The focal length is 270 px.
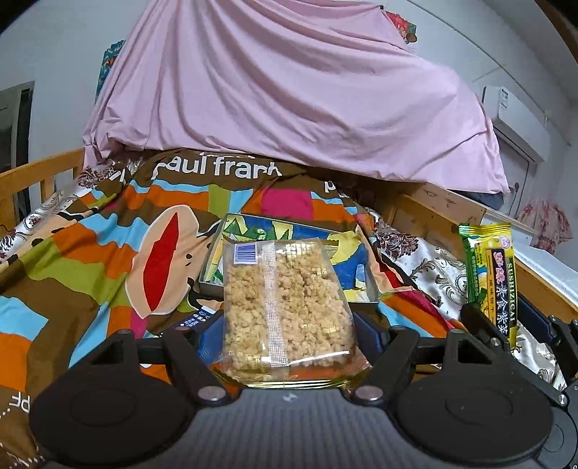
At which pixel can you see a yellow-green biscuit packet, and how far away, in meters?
(491, 274), 0.162 meters

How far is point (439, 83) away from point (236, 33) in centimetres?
72.9

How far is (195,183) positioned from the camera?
66.5 cm

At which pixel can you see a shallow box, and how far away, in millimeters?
(213, 260), 551 millimeters

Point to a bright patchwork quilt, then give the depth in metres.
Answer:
(108, 235), 0.458 metres

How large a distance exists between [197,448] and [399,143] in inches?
35.32

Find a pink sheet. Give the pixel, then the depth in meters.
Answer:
(289, 90), 0.743 meters

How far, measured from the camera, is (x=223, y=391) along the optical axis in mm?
60

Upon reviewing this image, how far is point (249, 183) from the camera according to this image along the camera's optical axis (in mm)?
711

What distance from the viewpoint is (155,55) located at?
71.2 centimetres

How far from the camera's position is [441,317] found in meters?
0.408

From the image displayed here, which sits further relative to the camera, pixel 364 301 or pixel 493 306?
pixel 364 301

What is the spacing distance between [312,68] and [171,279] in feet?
2.525

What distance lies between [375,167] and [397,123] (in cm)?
16.6

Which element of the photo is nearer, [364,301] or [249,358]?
[249,358]

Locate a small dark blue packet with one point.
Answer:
[192,319]

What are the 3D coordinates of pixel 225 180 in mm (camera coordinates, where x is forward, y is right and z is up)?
(703, -178, 191)

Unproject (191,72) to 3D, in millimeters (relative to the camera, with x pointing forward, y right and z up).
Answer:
(758, -358, 640)

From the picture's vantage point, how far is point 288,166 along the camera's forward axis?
2.602 ft

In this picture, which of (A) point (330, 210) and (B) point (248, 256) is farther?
(A) point (330, 210)

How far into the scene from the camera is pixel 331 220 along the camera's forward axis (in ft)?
2.407

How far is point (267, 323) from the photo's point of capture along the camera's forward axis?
0.434ft
